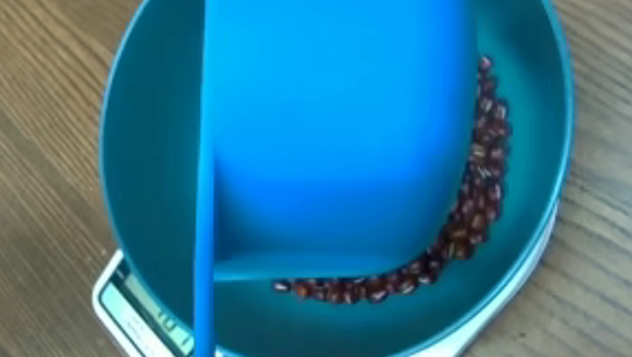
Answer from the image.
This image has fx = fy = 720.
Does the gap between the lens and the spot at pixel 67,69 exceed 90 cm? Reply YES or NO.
NO

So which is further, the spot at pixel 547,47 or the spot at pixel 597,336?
the spot at pixel 597,336

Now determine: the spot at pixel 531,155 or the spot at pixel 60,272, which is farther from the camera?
the spot at pixel 60,272

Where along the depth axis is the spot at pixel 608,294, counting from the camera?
about 29.6 cm

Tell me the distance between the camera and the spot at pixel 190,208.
about 30.2 cm

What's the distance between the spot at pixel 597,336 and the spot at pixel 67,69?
about 31.1 cm

